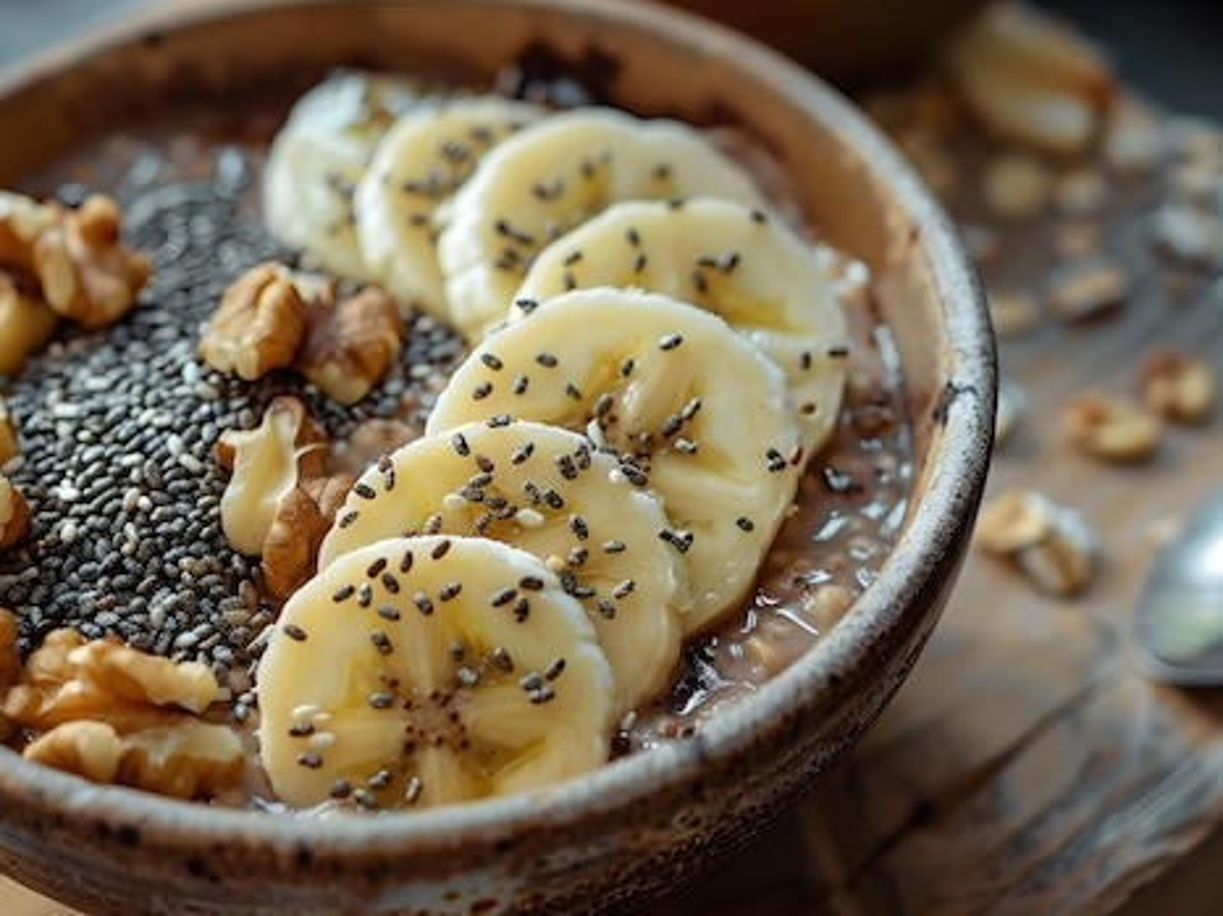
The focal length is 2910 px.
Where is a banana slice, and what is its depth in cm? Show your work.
Position in the image: (652, 418)
Endpoints: (515, 318), (786, 513)
Size in the image = √((786 − 515)² + (513 − 318)²) = 334 px
True size ≈ 3.4 cm
Depth = focal length × true size ÷ size in the image = 2910 × 3.4 ÷ 334 = 29.6 cm
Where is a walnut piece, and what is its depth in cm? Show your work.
Position in the image: (145, 757)
Endpoints: (27, 749), (242, 762)
Size in the image = √((242 − 27)² + (762 − 749)²) = 215 px
True size ≈ 2.0 cm
Depth = focal length × true size ÷ size in the image = 2910 × 2.0 ÷ 215 = 27.1 cm
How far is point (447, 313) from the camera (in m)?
0.323
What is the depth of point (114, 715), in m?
0.279
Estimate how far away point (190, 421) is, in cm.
30.9
